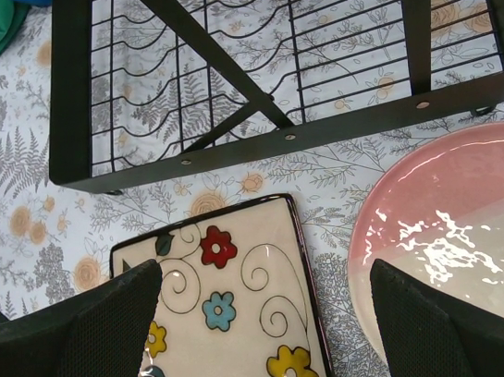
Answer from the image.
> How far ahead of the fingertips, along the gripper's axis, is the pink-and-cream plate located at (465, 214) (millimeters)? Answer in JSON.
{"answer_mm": 94}
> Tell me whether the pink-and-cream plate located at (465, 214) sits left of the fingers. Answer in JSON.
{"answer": false}
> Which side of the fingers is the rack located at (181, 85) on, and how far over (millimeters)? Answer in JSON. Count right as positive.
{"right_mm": -93}
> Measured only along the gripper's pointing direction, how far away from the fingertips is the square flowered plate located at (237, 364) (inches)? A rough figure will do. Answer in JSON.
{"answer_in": 1}
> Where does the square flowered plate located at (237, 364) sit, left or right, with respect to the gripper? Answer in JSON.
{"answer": "left"}
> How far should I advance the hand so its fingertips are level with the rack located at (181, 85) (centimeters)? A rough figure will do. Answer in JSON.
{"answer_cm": 28}
